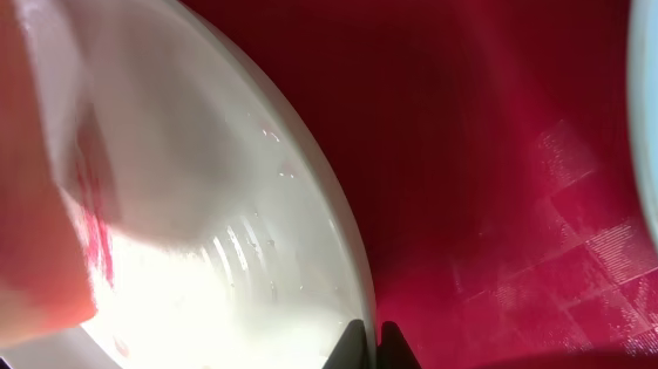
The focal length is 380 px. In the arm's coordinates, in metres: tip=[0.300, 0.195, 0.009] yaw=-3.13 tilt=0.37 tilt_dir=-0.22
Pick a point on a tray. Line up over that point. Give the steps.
Tray: at (493, 166)
Going straight down, the gripper lands at: (391, 302)
Error right in the picture ≈ 0.023 m
Error up in the picture ≈ 0.043 m
Picture right, in the arm's axes = (cos(yaw), sin(yaw)) = (cos(-3.13), sin(-3.13)) = (-1.000, -0.012)
Picture up, in the arm's axes = (-sin(yaw), cos(yaw)) = (0.012, -1.000)
Move = error right · picture right + error up · picture up = 0.023 · (-1.000, -0.012) + 0.043 · (0.012, -1.000) = (-0.022, -0.043) m
New position = tip + move = (0.300, 0.195) + (-0.022, -0.043) = (0.278, 0.152) m
Distance to move = √((-0.022)² + (-0.043)²) = 0.048 m
Already lined up (within 0.02 m)? 0.048 ≥ 0.02, so no
